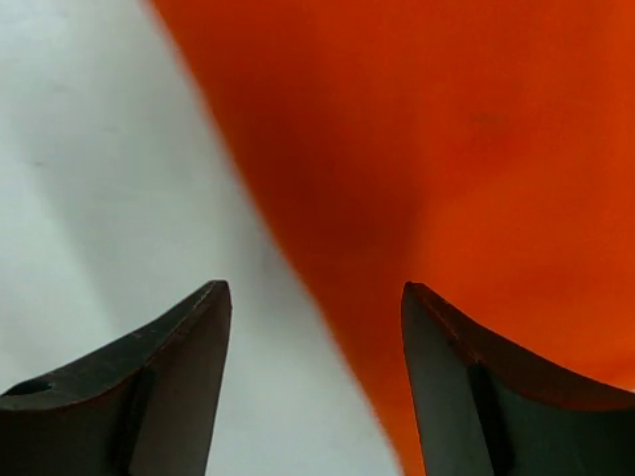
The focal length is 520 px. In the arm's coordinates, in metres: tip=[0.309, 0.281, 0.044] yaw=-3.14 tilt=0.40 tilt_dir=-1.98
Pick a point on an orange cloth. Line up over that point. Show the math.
Orange cloth: at (472, 99)
Where the gripper would land: (296, 222)
Gap right in the image ≈ 0.058 m
Gap up in the image ≈ 0.042 m
Image right, in the arm's axes = (cos(yaw), sin(yaw)) = (cos(-3.14), sin(-3.14)) = (-1.000, -0.002)
Image up, in the arm's axes = (-sin(yaw), cos(yaw)) = (0.002, -1.000)
Move = gap right × image right + gap up × image up = 0.058 × (-1.000, -0.002) + 0.042 × (0.002, -1.000) = (-0.058, -0.042) m
Goal = tip + move = (0.309, 0.281) + (-0.058, -0.042) = (0.251, 0.239) m
Distance to move = √((-0.058)² + (-0.042)²) = 0.072 m
Lined up already (within 0.02 m)? 0.072 ≥ 0.02, so no
